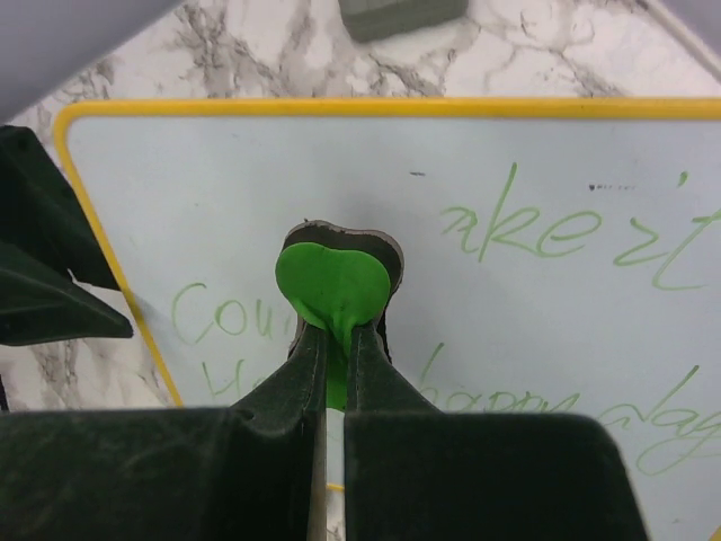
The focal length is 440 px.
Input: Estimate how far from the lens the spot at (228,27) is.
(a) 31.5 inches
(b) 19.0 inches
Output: b
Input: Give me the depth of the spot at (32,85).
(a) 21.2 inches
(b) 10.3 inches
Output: a
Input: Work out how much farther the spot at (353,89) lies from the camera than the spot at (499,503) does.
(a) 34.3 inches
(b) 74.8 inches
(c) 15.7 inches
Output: c
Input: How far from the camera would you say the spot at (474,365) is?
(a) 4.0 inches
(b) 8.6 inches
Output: b
